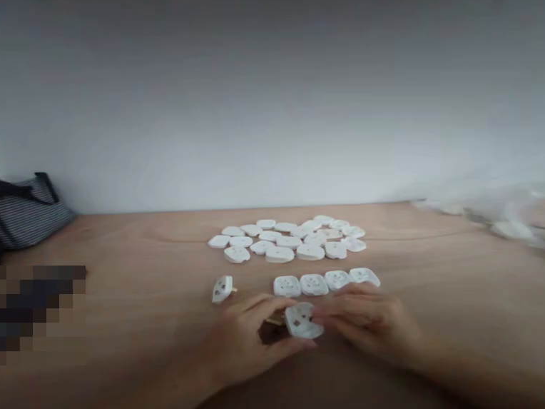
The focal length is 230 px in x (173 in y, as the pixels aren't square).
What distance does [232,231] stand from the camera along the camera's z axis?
0.520m

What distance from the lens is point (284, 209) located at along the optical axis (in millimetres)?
638

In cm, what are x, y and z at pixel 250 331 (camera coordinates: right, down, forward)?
(-2.1, 16.1, 22.1)

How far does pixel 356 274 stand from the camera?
0.366m

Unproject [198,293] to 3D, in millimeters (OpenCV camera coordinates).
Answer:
(-110, 178, 349)

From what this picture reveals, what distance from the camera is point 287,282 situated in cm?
35.3

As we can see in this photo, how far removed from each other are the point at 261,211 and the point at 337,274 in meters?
0.324

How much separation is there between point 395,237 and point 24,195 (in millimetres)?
810

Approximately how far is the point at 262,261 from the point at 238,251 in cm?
5.4

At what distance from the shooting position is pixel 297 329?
248mm

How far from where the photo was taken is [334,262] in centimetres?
40.0

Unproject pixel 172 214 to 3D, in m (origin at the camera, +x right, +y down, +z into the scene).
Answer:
(-0.276, 0.036, 0.650)

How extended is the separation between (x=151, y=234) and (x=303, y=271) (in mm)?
370

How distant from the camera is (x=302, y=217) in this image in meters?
0.579

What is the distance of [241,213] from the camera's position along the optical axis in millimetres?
631

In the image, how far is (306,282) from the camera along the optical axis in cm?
35.1
